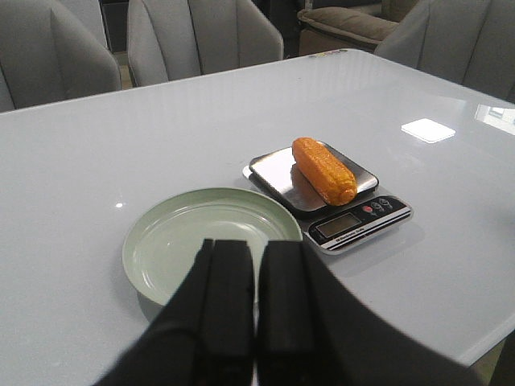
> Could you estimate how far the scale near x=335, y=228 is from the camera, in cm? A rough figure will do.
47 cm.
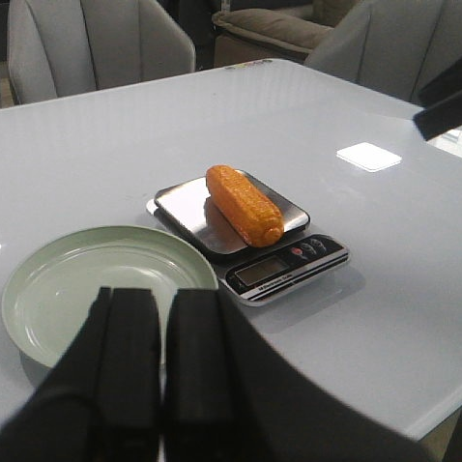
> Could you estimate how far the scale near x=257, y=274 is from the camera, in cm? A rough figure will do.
47 cm.
